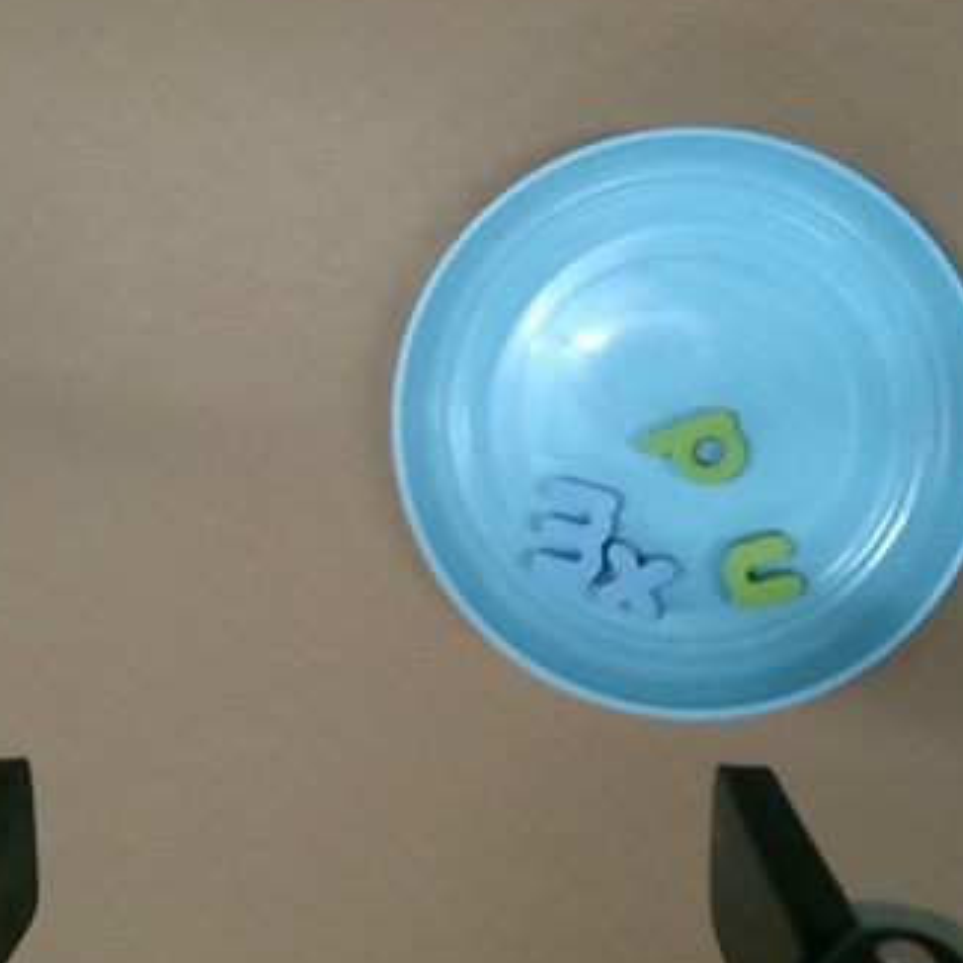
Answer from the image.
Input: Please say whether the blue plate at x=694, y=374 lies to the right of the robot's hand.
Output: yep
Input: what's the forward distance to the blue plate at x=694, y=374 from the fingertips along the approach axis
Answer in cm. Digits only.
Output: 24.3
